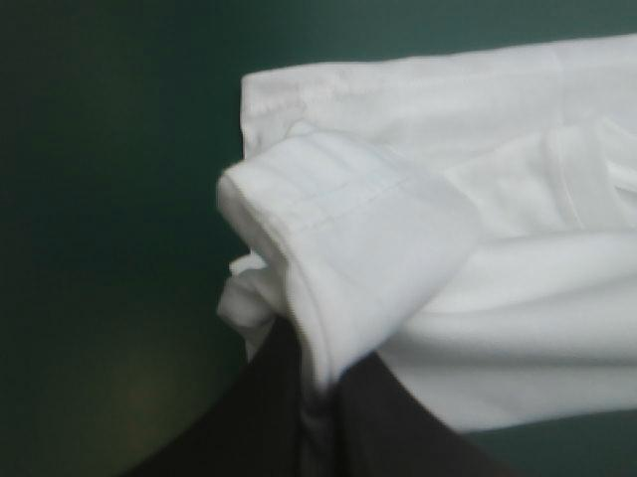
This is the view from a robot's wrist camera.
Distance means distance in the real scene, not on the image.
| range the point at 99,401 to the point at 102,353 | 0.023 meters |
| range the point at 635,90 to the point at 410,411 | 0.247 meters |
| range the point at 107,238 to the point at 504,94 | 0.216 meters |
| the point at 107,238 distance from lens | 0.255 meters |
| camera depth of the point at 99,401 | 0.242 meters |
| depth of the point at 635,90 | 0.250 meters |
| the point at 342,63 camera distance | 0.265 meters |
